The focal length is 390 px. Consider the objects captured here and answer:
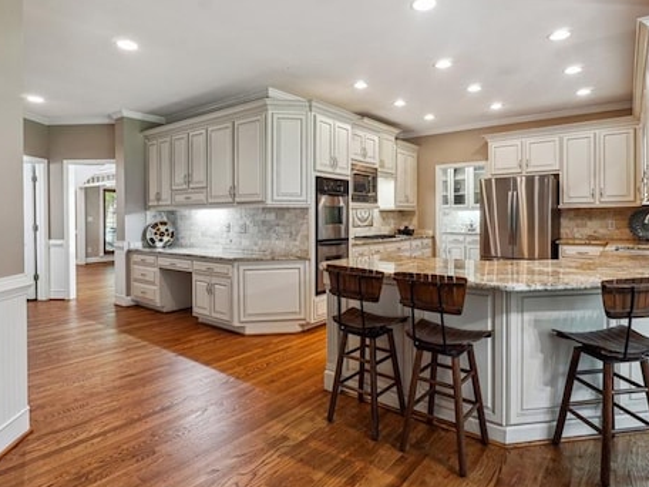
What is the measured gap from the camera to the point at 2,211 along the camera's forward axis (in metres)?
2.21

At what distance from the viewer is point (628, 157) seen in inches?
178

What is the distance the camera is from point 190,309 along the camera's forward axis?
5674 mm

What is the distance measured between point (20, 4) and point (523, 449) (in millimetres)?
3769

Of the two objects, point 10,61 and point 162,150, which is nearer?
point 10,61

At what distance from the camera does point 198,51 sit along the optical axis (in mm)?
3580

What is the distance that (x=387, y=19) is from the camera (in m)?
2.91

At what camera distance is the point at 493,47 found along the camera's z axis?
11.1 ft

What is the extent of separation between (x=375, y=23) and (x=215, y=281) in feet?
10.4

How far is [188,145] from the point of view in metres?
5.25

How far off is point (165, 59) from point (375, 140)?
2872 mm

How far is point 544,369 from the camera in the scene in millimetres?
2175

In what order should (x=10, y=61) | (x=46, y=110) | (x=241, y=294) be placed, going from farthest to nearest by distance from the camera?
(x=46, y=110) → (x=241, y=294) → (x=10, y=61)

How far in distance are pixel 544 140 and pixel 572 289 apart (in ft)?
12.1

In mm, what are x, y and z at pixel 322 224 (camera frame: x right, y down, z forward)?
(-13, -231, 4613)

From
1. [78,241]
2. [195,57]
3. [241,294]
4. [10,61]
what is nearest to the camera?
[10,61]

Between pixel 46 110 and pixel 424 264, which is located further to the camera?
pixel 46 110

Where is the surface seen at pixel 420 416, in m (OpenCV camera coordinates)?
(0.60, 1.07, 2.44)

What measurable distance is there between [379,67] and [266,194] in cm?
178

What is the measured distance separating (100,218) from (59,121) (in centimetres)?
673

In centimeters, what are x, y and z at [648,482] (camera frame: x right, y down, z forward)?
(155, 114, 182)

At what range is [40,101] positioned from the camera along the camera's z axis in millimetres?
5187

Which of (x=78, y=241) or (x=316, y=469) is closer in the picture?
(x=316, y=469)
